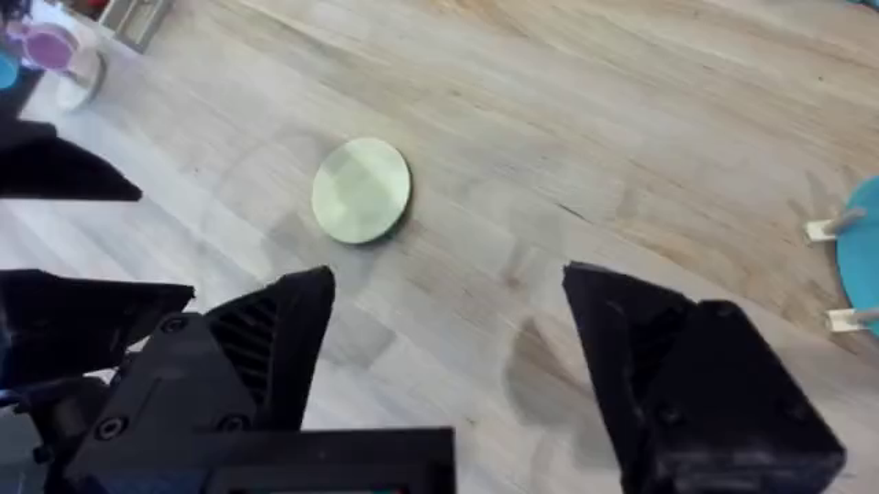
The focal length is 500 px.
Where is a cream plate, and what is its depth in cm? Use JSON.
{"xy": [360, 190], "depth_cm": 53.4}
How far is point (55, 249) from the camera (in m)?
0.675
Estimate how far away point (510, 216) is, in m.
0.479
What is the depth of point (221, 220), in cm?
59.2
